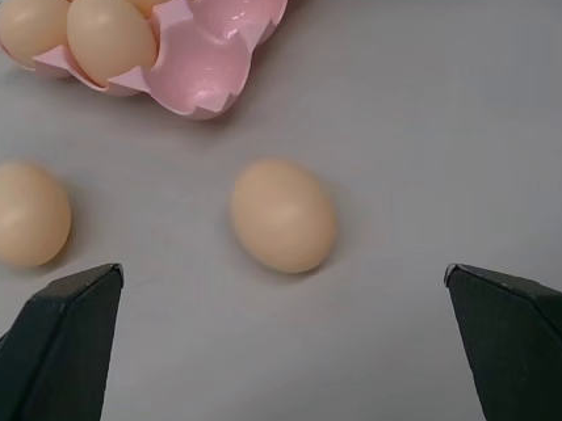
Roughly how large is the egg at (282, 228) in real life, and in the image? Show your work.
Real size ≈ 4.4 cm
Endpoints: (282, 160), (282, 272)
Size in the image = 272 − 160 = 112 px
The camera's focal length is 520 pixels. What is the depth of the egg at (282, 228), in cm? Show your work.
Distance from the camera = focal length × real size ÷ size in the image = 520 × 4.4 ÷ 112 = 20.4 cm
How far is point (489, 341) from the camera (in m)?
0.09
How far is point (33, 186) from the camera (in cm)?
21.4
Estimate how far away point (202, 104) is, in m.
0.23
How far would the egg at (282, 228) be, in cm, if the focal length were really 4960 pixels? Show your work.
Distance from the camera = focal length × real size ÷ size in the image = 4960 × 4.4 ÷ 112 = 194.9 cm
